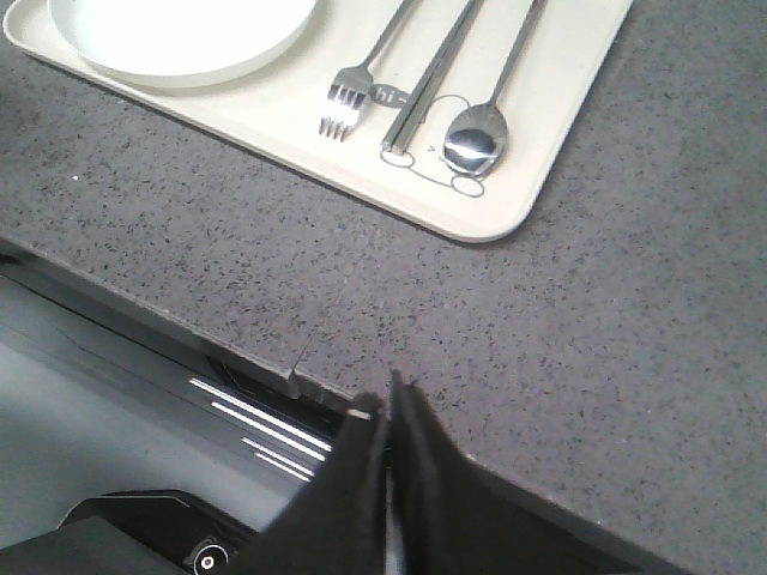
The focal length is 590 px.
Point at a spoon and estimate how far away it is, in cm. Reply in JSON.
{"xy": [477, 132], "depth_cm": 35.8}
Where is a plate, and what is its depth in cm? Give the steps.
Position in the image: (148, 42)
Endpoints: (68, 43), (291, 43)
Span in pixels = 291 - 68 = 223 px
True span ≈ 14.5 cm
Distance from the camera = focal length · true span / span in pixels = 590 · 14.5 / 223 = 38.4 cm
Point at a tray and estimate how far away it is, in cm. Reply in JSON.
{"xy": [267, 110], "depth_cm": 37.8}
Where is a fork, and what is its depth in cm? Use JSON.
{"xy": [352, 83], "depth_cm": 37.1}
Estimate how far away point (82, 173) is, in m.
0.354
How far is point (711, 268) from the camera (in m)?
0.326
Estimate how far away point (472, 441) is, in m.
0.281
